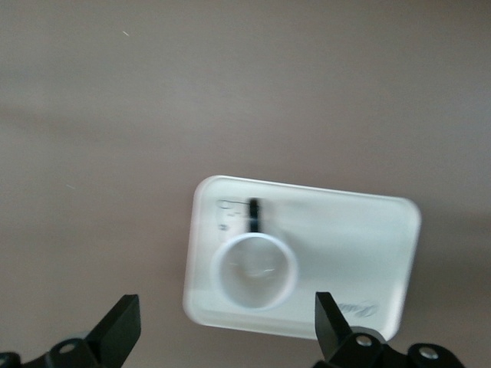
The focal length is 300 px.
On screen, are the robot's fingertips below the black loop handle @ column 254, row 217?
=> Yes.
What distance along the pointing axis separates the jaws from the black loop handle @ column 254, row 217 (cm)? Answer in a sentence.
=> In the pointing direction, the distance still to close between the jaws and the black loop handle @ column 254, row 217 is 24.5 centimetres.
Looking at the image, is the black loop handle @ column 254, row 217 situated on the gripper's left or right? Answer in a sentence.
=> Measured against the claw, the black loop handle @ column 254, row 217 lies right.
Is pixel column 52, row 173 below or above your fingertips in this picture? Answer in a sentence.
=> Pixel column 52, row 173 appears above the fingertips in the picture.
